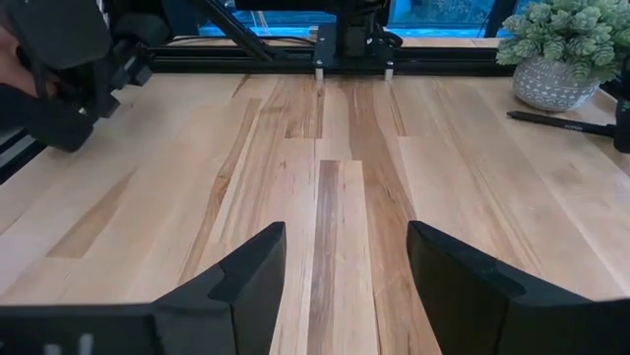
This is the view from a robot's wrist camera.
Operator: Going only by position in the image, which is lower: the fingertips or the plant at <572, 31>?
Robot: The fingertips.
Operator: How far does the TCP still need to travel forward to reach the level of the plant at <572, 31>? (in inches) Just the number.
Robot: 11
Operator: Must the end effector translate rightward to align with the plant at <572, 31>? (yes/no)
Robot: Yes.
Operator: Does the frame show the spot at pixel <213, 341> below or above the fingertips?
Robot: Below.
